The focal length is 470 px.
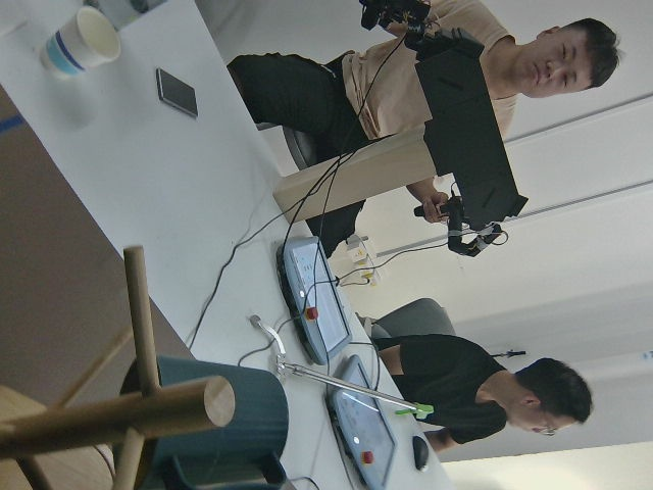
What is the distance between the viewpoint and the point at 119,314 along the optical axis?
556mm

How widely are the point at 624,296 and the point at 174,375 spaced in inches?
116.58

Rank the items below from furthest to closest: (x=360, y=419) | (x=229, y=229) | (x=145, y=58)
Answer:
(x=360, y=419), (x=229, y=229), (x=145, y=58)

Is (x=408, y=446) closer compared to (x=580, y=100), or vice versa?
(x=408, y=446)

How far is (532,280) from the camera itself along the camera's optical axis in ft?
8.911

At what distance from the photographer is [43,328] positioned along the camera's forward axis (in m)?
0.472

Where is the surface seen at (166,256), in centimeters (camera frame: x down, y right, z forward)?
(1.5, -26.9, 79.7)

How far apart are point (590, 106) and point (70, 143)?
7.383 ft

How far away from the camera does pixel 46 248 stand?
1.625 feet

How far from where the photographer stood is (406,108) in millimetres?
1534

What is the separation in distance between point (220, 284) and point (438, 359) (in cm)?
97.1

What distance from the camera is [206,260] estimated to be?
0.888 metres

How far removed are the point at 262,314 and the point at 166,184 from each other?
1.103ft

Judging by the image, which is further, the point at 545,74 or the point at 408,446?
the point at 408,446

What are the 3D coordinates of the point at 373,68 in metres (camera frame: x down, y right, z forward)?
(-0.568, 0.149, 1.509)

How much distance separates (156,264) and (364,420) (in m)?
0.716

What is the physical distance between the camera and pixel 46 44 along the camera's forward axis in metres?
0.653

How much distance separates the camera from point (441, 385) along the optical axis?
5.295 feet

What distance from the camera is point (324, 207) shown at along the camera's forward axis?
1179mm

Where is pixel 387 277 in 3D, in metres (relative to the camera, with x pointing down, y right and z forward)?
(0.179, 0.367, 2.890)

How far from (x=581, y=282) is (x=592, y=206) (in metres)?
0.471

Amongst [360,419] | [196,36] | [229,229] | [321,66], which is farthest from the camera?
[321,66]
